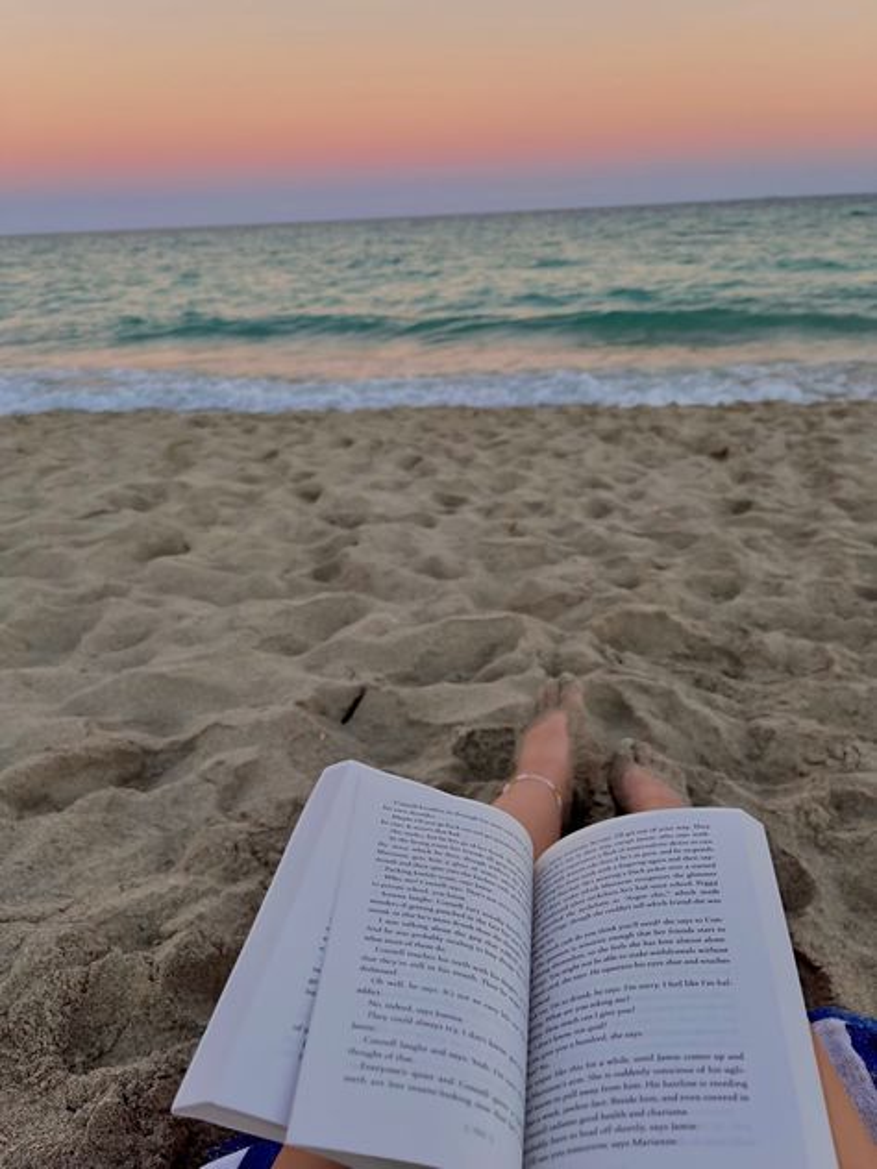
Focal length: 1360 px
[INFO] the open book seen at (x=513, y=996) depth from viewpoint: 54.6 centimetres
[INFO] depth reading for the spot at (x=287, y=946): 55.0 centimetres
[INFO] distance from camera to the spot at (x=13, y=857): 72.5 centimetres
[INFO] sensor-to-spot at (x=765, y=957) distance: 55.0 centimetres
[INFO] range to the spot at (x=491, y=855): 61.1 centimetres
